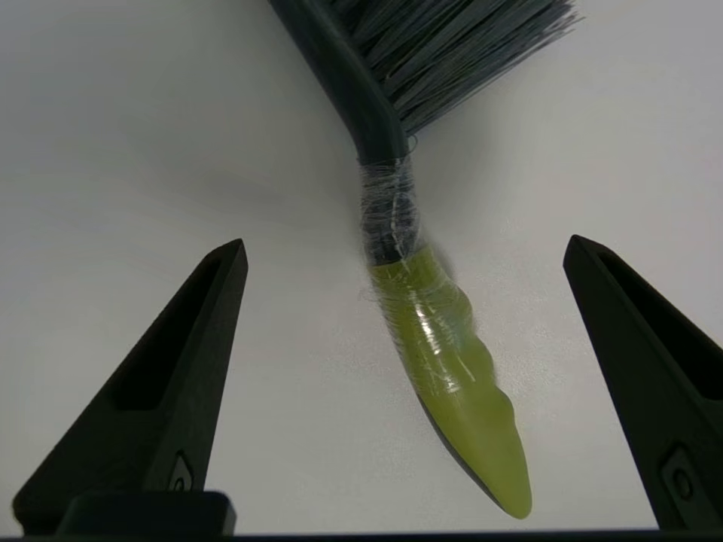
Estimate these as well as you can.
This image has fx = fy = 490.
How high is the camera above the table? 7.0 in
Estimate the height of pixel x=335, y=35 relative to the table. 1.6 in
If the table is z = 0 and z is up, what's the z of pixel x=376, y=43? 1.4 in
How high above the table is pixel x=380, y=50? 1.4 in
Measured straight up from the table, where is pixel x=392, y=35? 1.4 in
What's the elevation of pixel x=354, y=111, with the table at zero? 1.4 in
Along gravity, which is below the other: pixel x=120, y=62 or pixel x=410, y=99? Pixel x=120, y=62
